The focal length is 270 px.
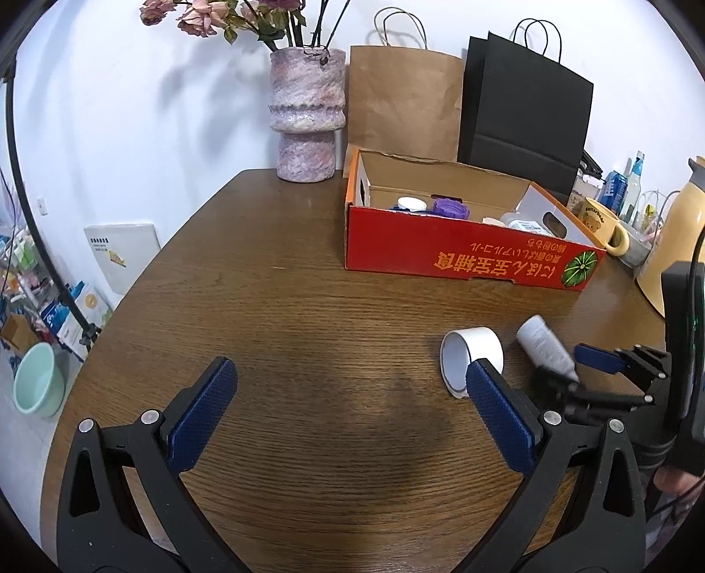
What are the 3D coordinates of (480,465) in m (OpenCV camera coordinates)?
(0.082, 0.117, 0.127)

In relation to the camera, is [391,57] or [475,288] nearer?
[475,288]

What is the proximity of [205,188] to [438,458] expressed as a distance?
0.670m

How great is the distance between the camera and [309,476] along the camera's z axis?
0.404 feet

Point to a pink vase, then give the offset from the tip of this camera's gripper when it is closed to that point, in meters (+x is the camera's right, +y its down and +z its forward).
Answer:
(306, 119), offset (-0.067, -0.277, 0.227)

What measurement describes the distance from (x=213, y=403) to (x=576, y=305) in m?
0.364

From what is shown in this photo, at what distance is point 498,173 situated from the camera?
38.9 cm

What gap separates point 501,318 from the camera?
0.747 ft

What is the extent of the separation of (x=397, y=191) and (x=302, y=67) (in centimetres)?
25.4

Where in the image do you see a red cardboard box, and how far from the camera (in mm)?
(440, 255), 245 mm

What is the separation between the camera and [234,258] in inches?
10.67

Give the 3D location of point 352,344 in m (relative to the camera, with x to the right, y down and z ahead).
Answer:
(0.002, 0.049, 0.199)

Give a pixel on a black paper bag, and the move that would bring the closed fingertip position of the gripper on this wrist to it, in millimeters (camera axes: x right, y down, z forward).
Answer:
(524, 114), offset (298, -316, 199)

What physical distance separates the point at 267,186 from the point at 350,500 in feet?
1.468

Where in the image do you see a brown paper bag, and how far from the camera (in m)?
(401,101), 0.384 m

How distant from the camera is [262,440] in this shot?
0.451 feet

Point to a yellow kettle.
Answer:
(674,247)

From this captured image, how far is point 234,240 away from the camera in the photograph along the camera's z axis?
300 millimetres

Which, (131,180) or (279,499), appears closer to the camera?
(279,499)

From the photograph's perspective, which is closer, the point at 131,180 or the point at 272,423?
the point at 272,423

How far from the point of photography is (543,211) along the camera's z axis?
1.166 ft

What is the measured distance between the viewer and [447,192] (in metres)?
0.425
